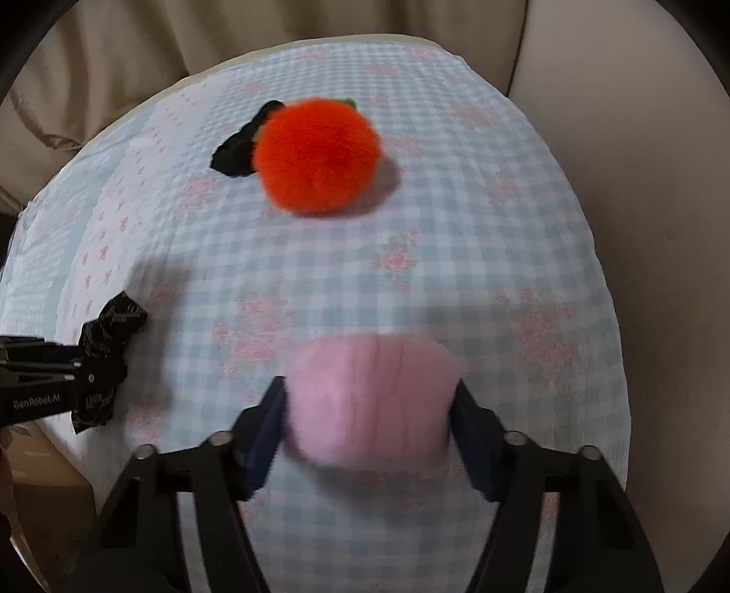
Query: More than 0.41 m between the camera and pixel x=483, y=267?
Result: No
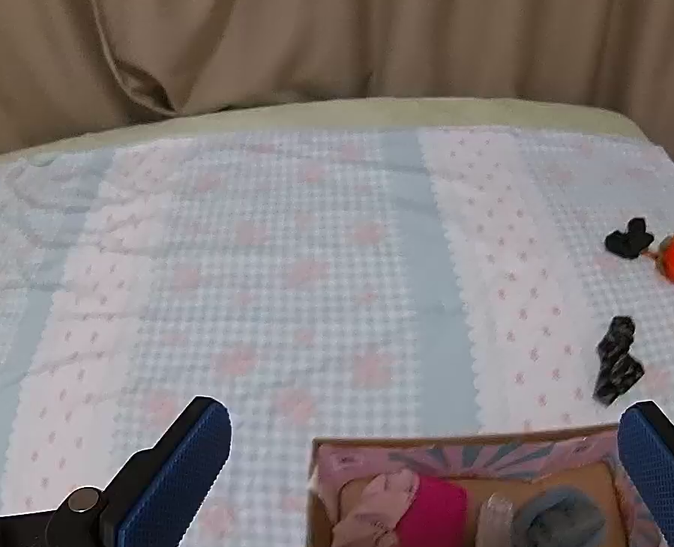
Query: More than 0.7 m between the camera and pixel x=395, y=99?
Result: Yes
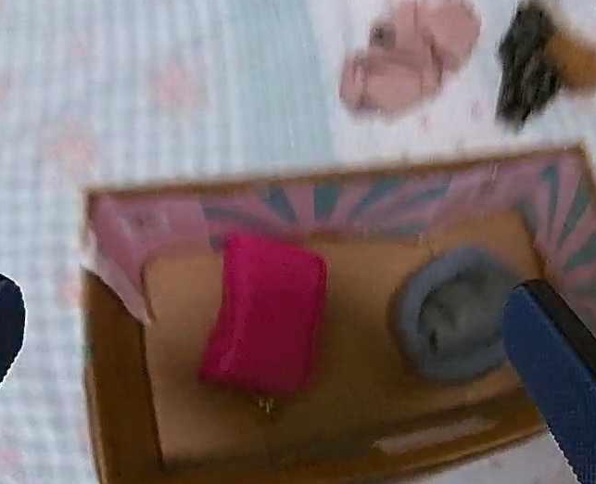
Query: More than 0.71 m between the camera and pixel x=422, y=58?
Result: No
